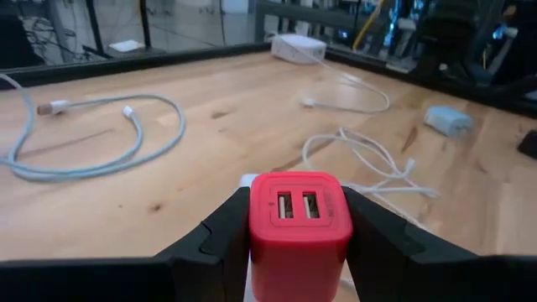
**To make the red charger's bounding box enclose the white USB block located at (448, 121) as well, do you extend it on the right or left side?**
right

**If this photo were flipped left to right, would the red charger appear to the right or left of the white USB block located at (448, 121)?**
right

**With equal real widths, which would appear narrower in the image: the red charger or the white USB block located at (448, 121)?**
the white USB block

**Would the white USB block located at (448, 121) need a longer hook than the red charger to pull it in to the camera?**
yes

